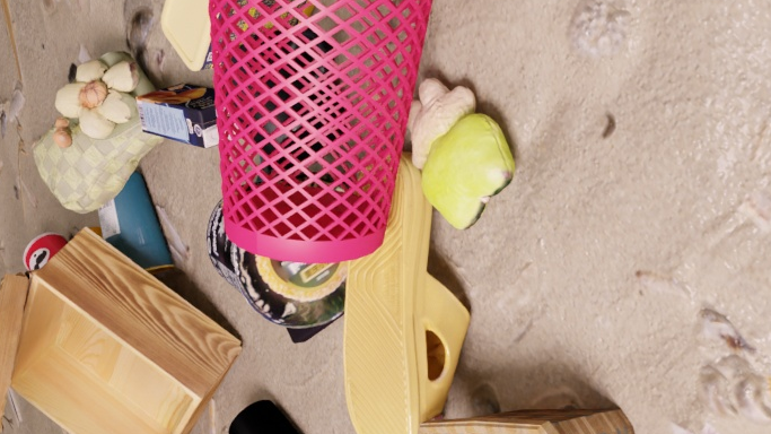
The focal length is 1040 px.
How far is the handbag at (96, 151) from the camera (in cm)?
114.8
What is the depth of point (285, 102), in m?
0.85
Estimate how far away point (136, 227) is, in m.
1.20
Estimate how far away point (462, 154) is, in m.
0.76
